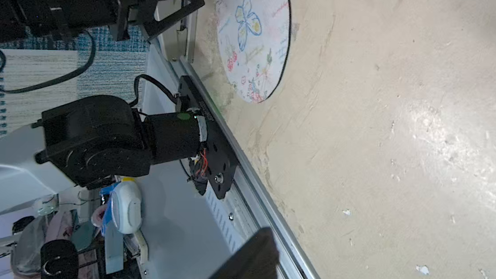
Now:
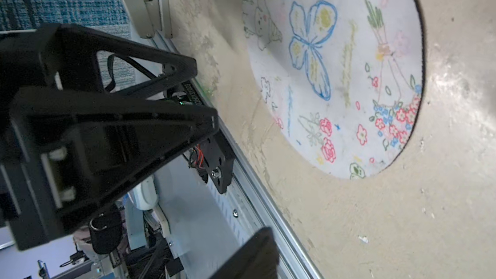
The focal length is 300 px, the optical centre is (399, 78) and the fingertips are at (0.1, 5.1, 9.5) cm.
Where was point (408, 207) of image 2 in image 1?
[381, 176]
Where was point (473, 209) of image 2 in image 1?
[424, 168]
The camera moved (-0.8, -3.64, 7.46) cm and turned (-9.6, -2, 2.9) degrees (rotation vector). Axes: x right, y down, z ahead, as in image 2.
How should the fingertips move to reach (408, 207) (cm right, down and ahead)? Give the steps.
Same point in image 1: (381, 176)
Lens distortion: small
Corrected for the turn = (381, 176) rotated by (9.6, 2, -2.9) degrees = (396, 123)
Parallax in y = 123 - 207 = -84 px
Pixels from centre = 123 - 78 = 45 px
Depth = (focal length * move down - pixels from centre * move ahead) / parallax = (300 * (-3.64) - 45 * 7.46) / (-84) = (-1092 - 335.7) / (-84) = -1427.7 / (-84) = 17.0 cm
Right of the camera: about 0.5 cm
Down from the camera: about 6.8 cm
From the fingertips = (right, down, depth) - fingertips = (0.5, 6.8, 17.0) - (0.1, 5.1, 9.5) = (0.4, 1.7, 7.5) cm
If I closed now, would that point be between the fingertips? no
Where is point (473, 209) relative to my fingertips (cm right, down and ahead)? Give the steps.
Same point in image 1: (424, 168)
Lens distortion: small
Corrected for the turn = (424, 168) rotated by (9.6, 2, -2.9) degrees = (437, 114)
Parallax in y = 114 - 209 = -95 px
Pixels from centre = 114 - 78 = 36 px
Depth = (focal length * move down - pixels from centre * move ahead) / parallax = (300 * (-3.64) - 36 * 7.46) / (-95) = (-1092 - 268.56) / (-95) = -1360.56 / (-95) = 14.3 cm
Right of the camera: about 3.6 cm
Down from the camera: about 5.8 cm
From the fingertips = (right, down, depth) - fingertips = (3.6, 5.8, 14.3) - (0.1, 5.1, 9.5) = (3.5, 0.7, 4.8) cm
If I closed now, would that point be between the fingertips? no
